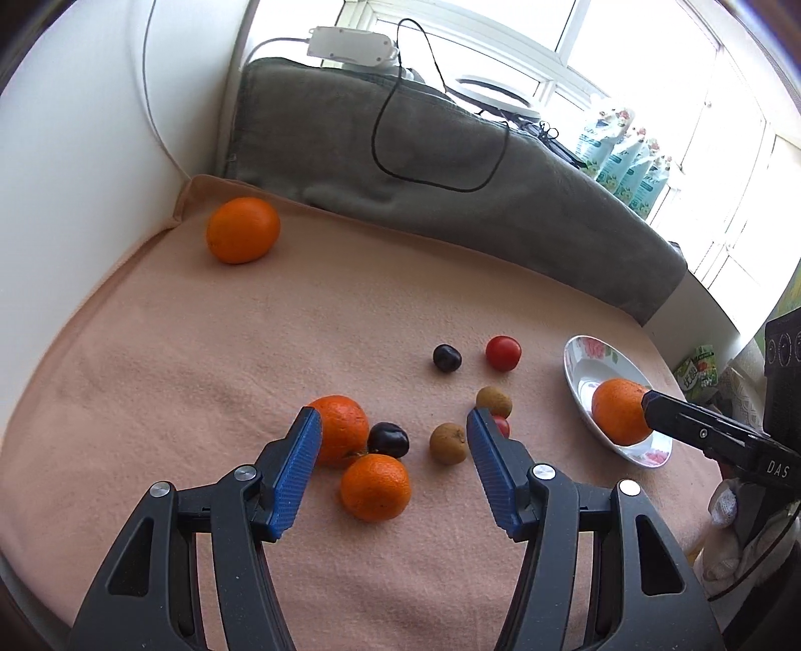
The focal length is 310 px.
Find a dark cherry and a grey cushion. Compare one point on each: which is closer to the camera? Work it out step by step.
Dark cherry: pixel (446, 355), depth ≈ 24.2 cm
Grey cushion: pixel (304, 123), depth ≈ 29.8 cm
Comparison: 24.2 < 29.8
Closer to the camera: dark cherry
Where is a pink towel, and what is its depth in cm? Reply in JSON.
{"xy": [193, 360], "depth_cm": 17.7}
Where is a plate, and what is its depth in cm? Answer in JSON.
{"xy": [590, 360], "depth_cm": 31.2}
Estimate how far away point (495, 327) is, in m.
0.321
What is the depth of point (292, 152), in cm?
32.3
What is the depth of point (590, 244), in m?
0.401
